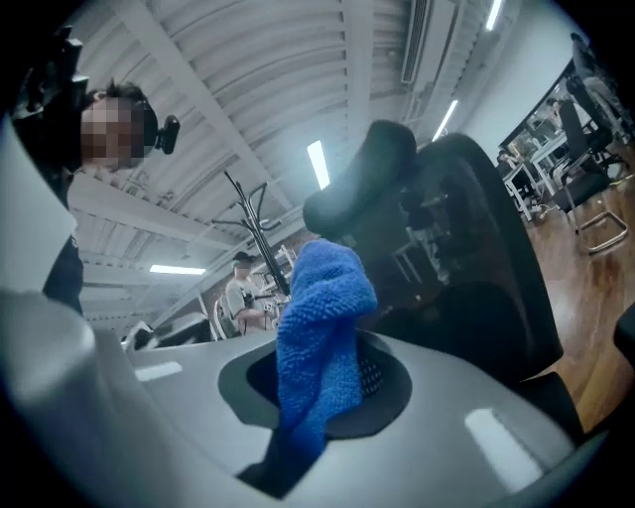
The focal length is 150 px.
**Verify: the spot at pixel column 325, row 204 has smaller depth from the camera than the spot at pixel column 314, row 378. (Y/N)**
N

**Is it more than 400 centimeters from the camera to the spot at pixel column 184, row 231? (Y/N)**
N

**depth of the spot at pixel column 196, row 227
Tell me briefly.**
219.5 centimeters from the camera.

